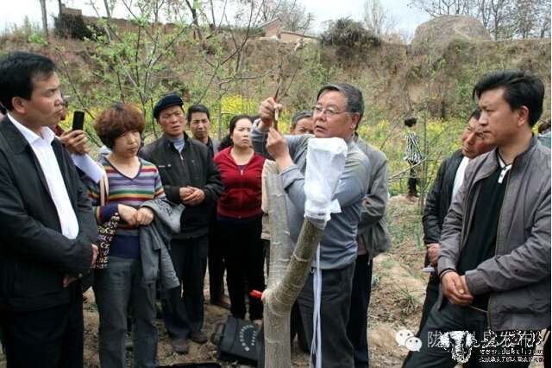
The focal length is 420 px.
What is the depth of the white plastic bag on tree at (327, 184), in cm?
98.8
